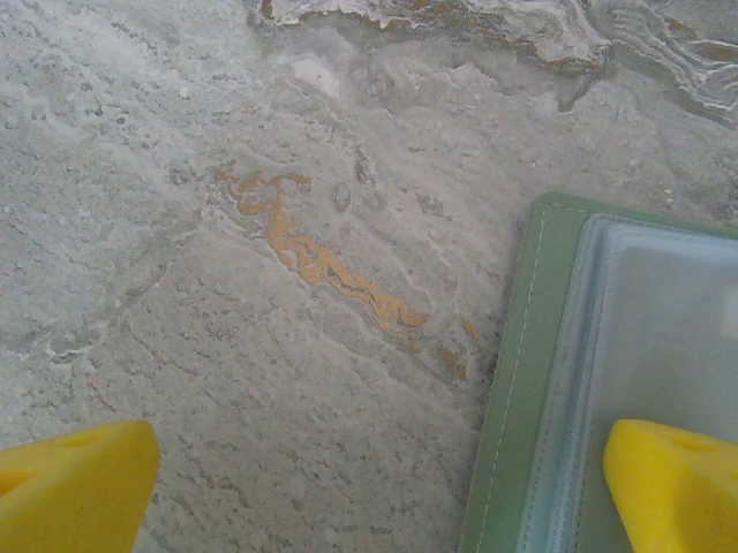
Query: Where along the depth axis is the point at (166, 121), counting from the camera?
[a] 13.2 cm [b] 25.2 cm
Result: a
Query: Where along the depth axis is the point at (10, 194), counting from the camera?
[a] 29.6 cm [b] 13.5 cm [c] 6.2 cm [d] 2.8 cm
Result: b
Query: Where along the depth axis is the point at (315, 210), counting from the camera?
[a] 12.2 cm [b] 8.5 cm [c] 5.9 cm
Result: a
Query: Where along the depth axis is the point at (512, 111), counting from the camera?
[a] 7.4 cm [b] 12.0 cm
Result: b
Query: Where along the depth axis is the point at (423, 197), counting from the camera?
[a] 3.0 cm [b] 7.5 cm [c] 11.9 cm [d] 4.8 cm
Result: c
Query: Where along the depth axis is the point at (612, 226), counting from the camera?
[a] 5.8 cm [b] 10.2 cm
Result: b
